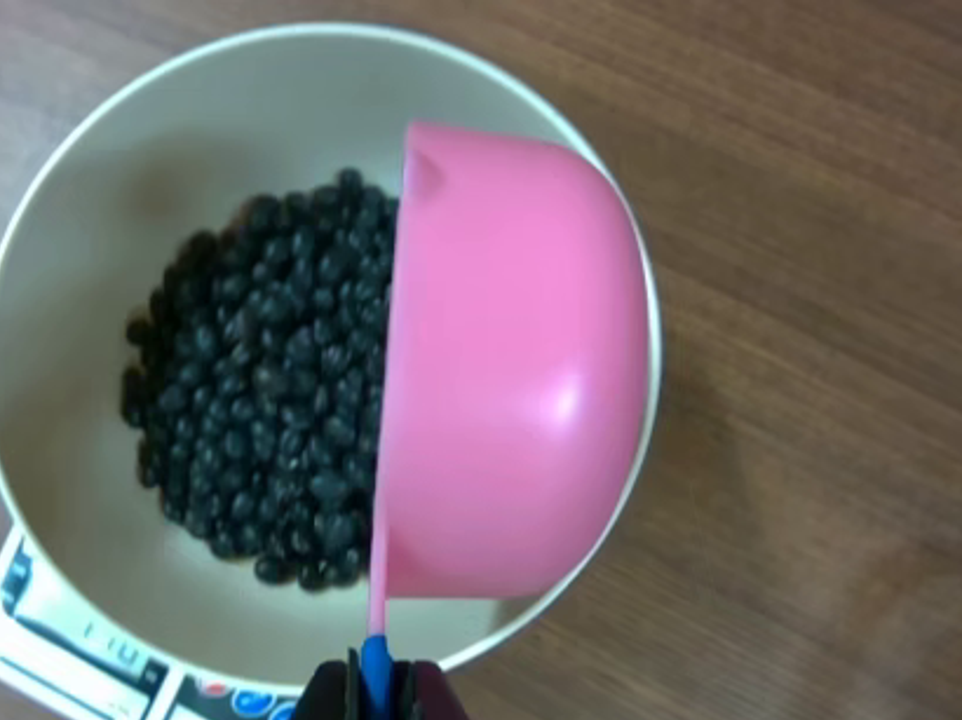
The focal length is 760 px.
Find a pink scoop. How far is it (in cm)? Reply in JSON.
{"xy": [517, 374], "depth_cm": 8.7}
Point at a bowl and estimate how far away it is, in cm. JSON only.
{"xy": [287, 104], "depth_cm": 21.4}
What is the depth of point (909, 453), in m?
0.274
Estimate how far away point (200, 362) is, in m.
0.236
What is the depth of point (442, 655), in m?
0.177
